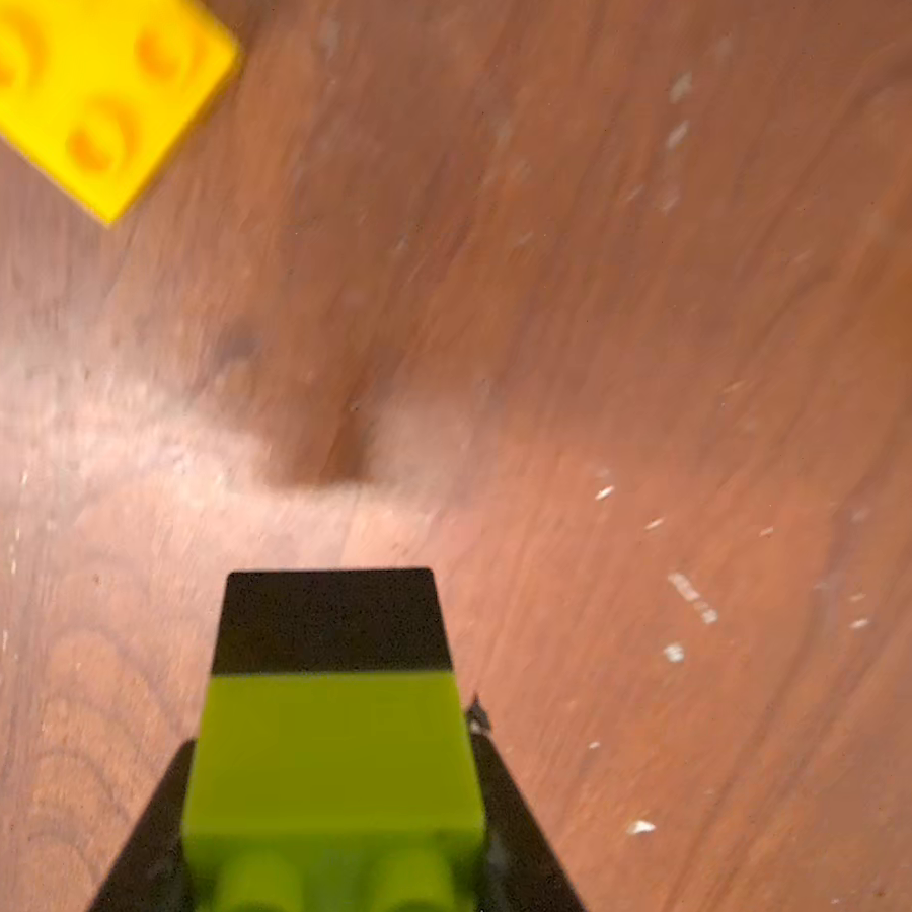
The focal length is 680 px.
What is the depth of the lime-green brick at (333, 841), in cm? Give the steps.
True size ≈ 3.0 cm
Edge pixels: (184, 845), (483, 838)
Size in pixels = √((483 − 184)² + (845 − 838)²) = 299 px
Distance = focal length × true size / size in pixels = 680 × 3.0 / 299 = 6.8 cm
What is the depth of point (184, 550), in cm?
14.6
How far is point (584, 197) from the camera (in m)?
0.127
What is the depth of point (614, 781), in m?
0.180
